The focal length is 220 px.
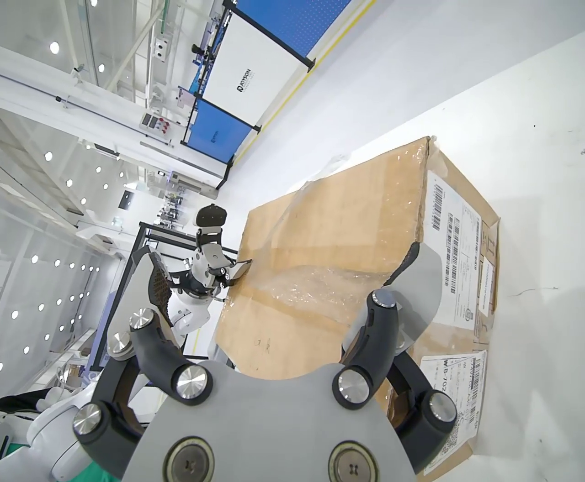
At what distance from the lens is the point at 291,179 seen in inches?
88.67

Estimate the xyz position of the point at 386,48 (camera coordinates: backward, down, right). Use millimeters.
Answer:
(-1530, -1404, 830)

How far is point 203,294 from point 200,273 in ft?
0.15

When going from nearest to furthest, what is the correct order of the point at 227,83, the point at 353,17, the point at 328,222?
the point at 328,222 < the point at 353,17 < the point at 227,83

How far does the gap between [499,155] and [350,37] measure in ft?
8.88

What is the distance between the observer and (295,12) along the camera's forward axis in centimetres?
216.3

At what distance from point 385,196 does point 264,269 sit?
0.20 m

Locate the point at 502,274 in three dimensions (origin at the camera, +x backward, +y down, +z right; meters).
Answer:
(-0.213, 0.040, 0.240)

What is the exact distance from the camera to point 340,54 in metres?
2.17

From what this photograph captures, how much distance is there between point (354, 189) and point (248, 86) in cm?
353.7

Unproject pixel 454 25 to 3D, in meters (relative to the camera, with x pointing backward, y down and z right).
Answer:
(-1.055, -1.160, 0.992)

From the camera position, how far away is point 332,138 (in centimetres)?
183.4

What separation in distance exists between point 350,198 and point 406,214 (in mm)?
62

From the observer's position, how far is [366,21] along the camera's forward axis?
6.226 ft

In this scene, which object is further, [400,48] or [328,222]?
[400,48]

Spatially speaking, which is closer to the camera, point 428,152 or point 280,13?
point 428,152

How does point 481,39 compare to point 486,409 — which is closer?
point 486,409

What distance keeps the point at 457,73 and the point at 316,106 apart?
149.5 centimetres

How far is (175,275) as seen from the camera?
1.315ft

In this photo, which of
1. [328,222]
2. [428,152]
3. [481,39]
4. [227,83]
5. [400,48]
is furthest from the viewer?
[227,83]

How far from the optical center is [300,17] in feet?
7.21

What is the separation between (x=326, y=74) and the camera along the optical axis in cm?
229.5

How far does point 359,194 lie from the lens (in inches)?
7.86
